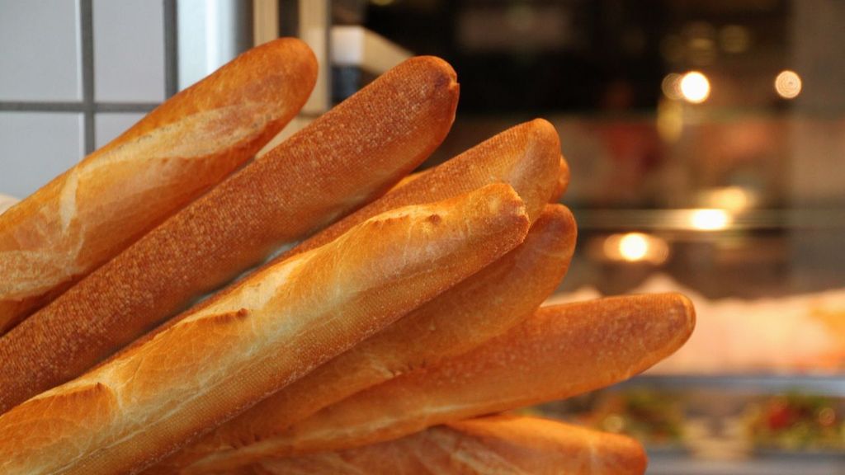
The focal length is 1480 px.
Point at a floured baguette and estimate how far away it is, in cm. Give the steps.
Pixel: (495, 378)
Edges: (182, 471), (694, 314)
Span in the image = √((694 - 182)² + (471 - 314)²) = 536 px
Real span ≈ 36.0 cm
Distance = focal length · real span / span in the image = 1480 · 36.0 / 536 = 99.4 cm
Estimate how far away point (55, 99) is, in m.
1.174
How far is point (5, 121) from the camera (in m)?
1.174
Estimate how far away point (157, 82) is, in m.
1.167
